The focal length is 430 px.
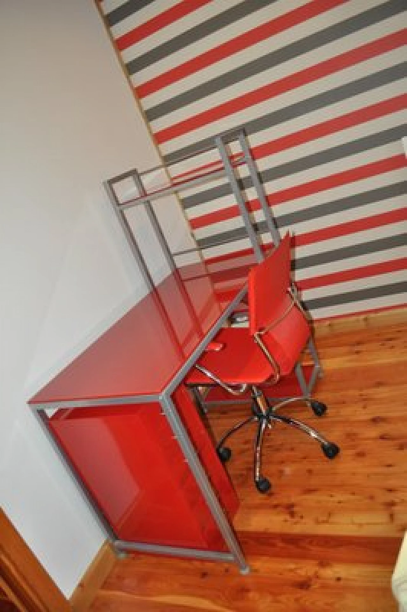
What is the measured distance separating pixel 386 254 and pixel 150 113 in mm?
1703

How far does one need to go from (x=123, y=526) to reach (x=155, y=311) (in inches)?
38.0

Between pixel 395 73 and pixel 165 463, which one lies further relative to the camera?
pixel 395 73

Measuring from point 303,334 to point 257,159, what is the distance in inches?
47.8

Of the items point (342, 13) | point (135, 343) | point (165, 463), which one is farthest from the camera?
point (342, 13)

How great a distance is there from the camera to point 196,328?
1758mm

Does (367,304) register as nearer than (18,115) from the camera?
No

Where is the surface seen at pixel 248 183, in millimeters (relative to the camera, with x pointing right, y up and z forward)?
(280, 759, 2689)

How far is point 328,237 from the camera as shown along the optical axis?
8.70 ft

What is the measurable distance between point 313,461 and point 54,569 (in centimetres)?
116

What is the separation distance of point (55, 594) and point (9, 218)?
1.46 meters

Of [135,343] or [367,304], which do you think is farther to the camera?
[367,304]

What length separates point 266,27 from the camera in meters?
2.32

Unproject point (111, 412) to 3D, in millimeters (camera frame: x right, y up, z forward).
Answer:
(-325, -379, 1534)

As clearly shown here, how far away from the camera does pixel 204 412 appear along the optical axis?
2.67 meters

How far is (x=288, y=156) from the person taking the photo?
253cm

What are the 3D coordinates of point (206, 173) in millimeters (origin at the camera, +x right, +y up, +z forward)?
(18, 781, 2553)

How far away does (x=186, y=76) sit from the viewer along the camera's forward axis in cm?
257

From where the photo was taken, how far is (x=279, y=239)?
2277 millimetres

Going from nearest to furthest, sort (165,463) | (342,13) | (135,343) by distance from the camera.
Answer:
(165,463) → (135,343) → (342,13)

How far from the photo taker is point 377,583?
1.40 m

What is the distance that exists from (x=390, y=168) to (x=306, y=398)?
133cm

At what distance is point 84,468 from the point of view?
1725 mm
